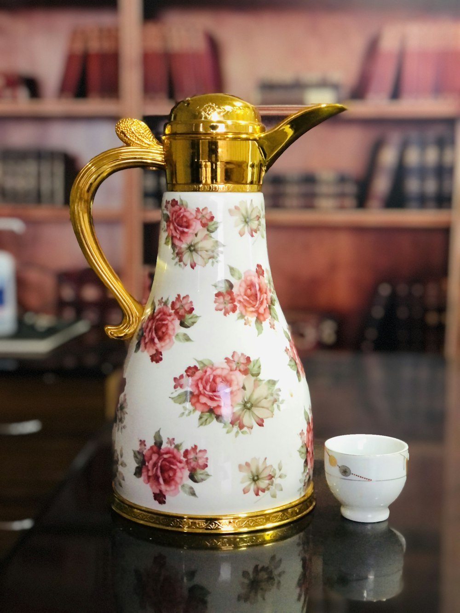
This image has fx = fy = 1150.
Width-wise, the small teacup located at (x=365, y=474) comes in at 0.061 meters.
Measured along its longest side, the larger of the gold lid and the floral ceramic pitcher is the floral ceramic pitcher.
End to end, the teacup foot spans about 0.034 meters.
